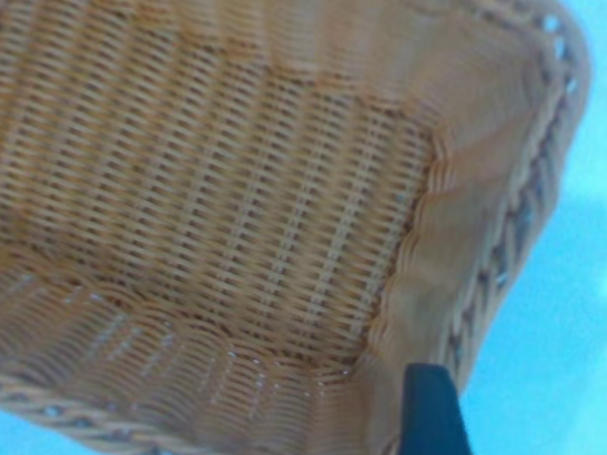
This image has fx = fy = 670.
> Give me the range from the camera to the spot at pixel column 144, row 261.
32.2 centimetres.
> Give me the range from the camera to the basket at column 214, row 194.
32.2 centimetres.
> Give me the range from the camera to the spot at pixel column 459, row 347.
22.6 centimetres.
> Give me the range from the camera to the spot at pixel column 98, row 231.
32.6 centimetres.
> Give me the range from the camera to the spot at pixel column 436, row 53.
26.8 centimetres.
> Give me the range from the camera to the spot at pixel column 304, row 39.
29.6 centimetres.
